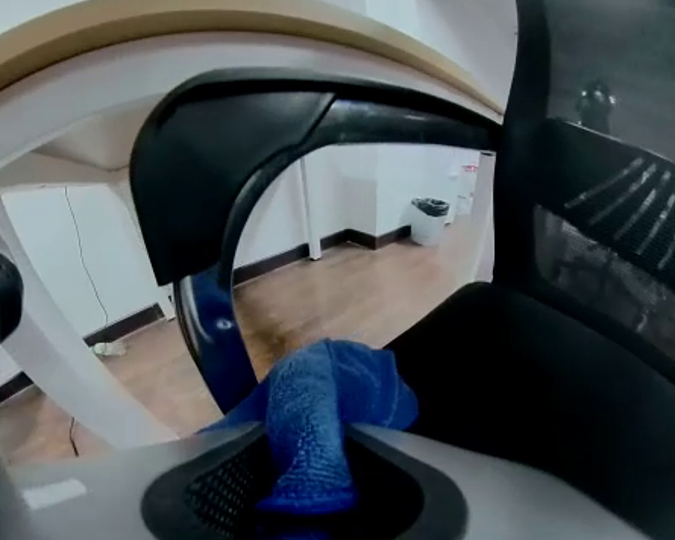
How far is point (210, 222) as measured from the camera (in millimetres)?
84

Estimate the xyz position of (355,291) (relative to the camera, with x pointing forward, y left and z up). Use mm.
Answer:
(1146, -92, -108)

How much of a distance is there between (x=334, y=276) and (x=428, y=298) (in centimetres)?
50.7

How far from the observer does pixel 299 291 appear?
1.15m

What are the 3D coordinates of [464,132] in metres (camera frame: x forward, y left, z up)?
(0.184, -0.113, 0.123)

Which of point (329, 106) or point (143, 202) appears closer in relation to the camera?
point (143, 202)

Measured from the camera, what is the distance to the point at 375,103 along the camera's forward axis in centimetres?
11.8

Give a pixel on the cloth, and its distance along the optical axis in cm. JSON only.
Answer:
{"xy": [311, 428], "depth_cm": 7.3}

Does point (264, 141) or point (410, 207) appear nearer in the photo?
point (264, 141)

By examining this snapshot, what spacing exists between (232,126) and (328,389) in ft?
0.38

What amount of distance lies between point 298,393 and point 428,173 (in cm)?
187.4

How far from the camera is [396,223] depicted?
161.1cm

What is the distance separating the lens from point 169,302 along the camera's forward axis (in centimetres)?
95.1

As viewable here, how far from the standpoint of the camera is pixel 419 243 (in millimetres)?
1661

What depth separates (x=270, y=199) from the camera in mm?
1208

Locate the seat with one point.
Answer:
[557, 383]

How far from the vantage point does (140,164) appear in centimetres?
6.1

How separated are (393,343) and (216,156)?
22.2 centimetres

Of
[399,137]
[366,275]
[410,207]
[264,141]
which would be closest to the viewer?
[264,141]
